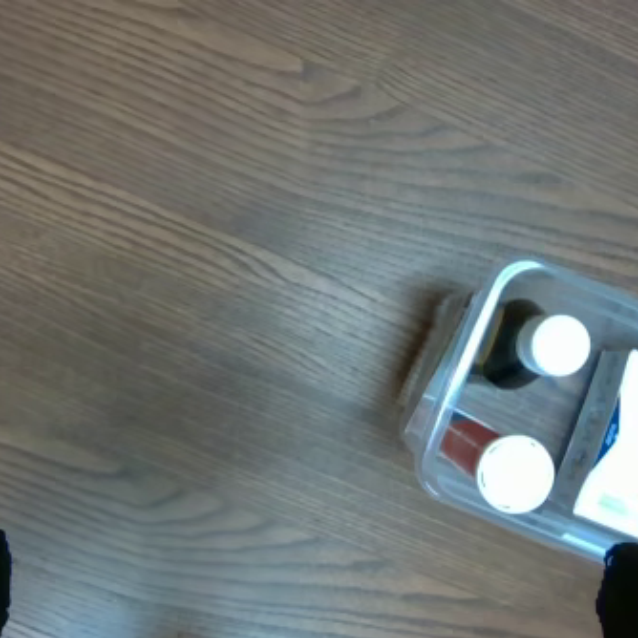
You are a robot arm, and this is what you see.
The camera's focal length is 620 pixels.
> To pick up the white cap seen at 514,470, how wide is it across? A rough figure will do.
The real width of the white cap seen at 514,470 is roughly 0.03 m.
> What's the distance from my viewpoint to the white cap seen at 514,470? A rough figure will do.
Seen from the camera, the white cap seen at 514,470 lies at a depth of 0.27 m.
